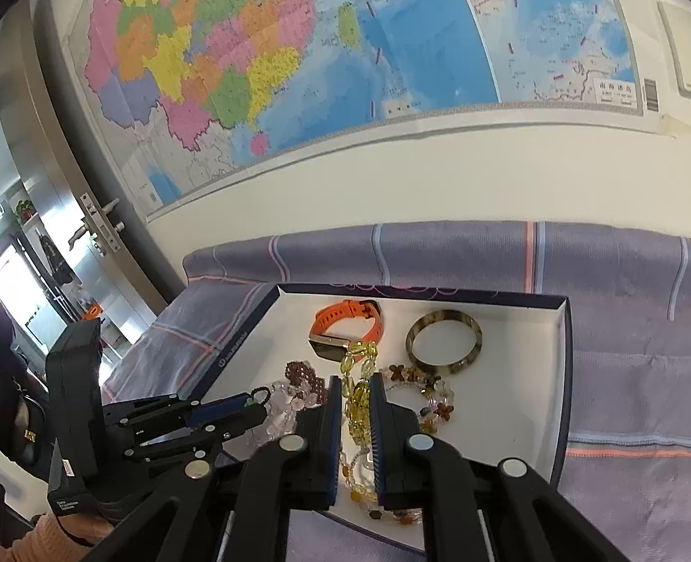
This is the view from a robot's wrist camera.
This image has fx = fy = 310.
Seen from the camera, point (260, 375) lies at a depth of 28.0 centimeters.
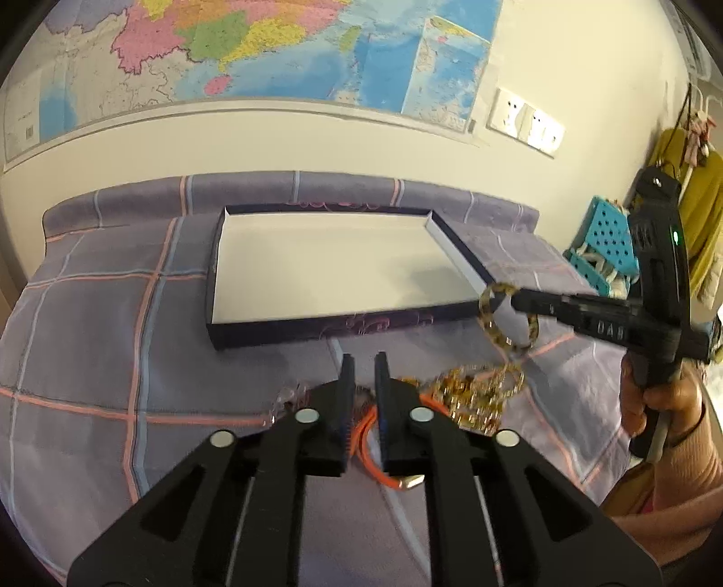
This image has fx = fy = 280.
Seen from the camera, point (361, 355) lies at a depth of 22.7 centimeters.
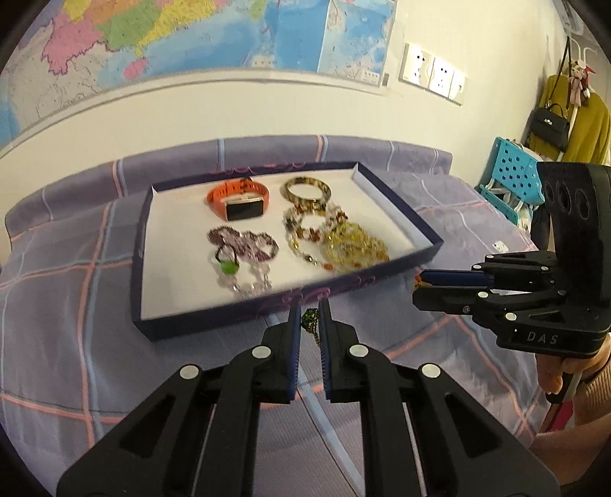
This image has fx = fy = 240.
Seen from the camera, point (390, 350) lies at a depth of 16.6 centimeters.
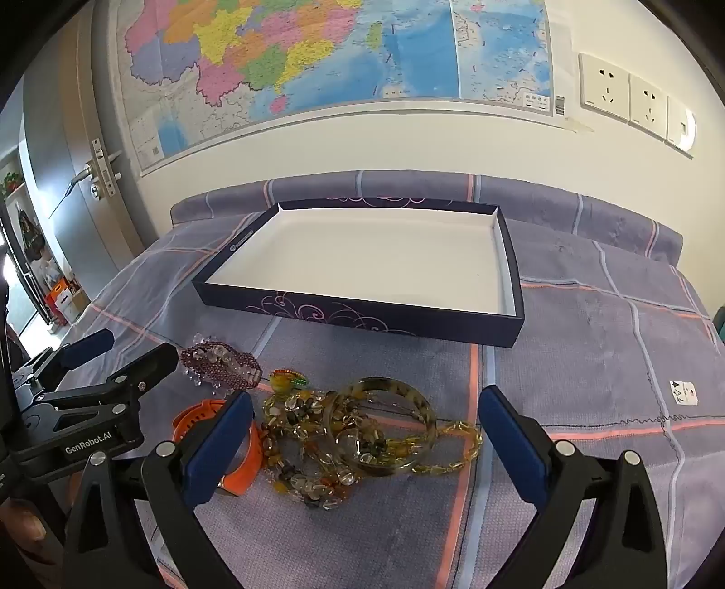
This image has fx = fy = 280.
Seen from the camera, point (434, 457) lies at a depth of 13.6 centimeters.
